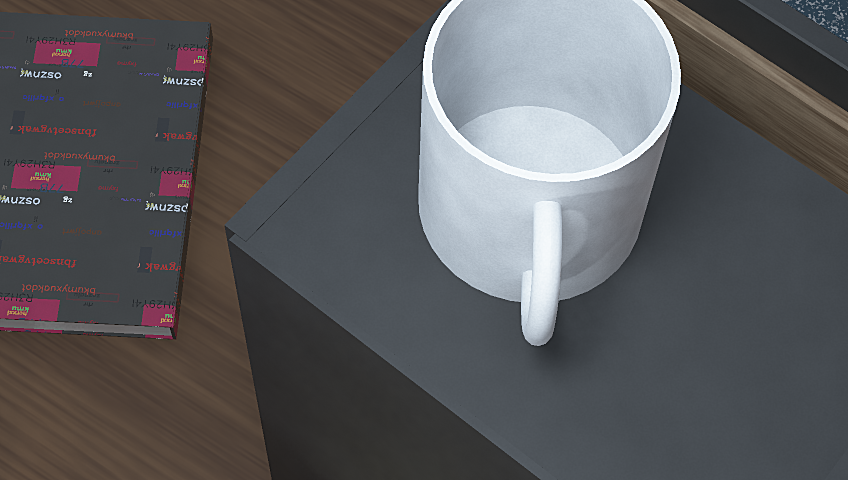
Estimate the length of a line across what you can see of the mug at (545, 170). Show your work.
Real size ~ 8.7 cm
Edges: (419, 166), (655, 175)
Size in pixels = sqrt((655 - 419)**2 + (175 - 166)**2) = 236 px
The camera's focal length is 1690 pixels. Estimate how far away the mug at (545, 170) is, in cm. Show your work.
Depth = focal length * real size / size in pixels = 1690 * 8.7 / 236 = 62.3 cm
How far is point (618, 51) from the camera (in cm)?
62.8
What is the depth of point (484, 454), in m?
0.640
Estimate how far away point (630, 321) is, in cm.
64.7
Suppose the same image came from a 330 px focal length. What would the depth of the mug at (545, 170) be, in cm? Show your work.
Depth = focal length * real size / size in pixels = 330 * 8.7 / 236 = 12.2 cm
